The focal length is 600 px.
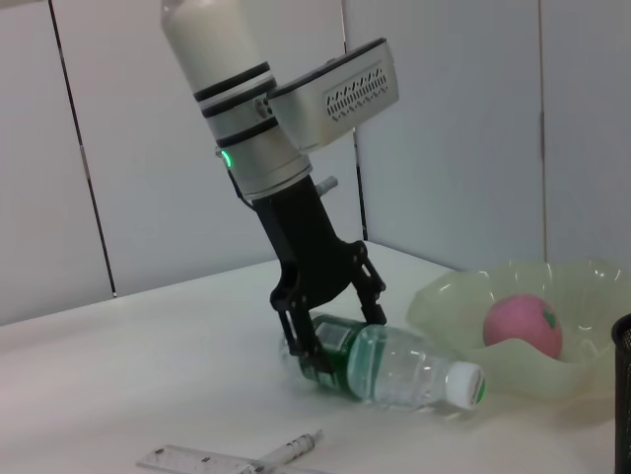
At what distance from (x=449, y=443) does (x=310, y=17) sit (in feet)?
2.235

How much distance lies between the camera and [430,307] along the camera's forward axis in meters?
0.567

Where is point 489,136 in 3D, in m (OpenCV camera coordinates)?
(0.192, -0.116, 0.687)

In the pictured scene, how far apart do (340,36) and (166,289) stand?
464 mm

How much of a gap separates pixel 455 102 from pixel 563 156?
175mm

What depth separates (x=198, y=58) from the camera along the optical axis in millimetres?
394

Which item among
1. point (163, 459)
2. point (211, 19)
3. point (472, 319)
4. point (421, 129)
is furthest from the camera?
point (421, 129)

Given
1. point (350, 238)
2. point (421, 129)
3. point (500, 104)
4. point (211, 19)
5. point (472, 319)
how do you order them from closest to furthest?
point (211, 19), point (472, 319), point (500, 104), point (421, 129), point (350, 238)

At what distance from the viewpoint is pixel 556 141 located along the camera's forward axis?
1.966ft

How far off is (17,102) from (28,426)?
45.5 centimetres

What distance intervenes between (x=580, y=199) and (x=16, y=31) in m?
0.706

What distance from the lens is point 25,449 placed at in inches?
18.87

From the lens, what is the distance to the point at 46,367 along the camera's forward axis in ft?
2.095

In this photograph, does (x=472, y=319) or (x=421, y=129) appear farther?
(x=421, y=129)

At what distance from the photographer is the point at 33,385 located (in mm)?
597

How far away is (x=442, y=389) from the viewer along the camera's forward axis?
1.459ft

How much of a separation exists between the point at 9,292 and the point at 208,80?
0.575m

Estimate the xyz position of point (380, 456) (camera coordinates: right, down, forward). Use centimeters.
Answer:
(4.0, 15.1, 41.5)

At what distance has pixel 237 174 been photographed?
0.427 metres

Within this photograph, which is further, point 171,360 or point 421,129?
point 421,129

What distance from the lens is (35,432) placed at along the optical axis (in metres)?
0.507

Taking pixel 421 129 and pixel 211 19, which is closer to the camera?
pixel 211 19

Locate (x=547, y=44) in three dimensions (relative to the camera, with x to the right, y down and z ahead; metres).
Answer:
(0.218, -0.187, 0.582)
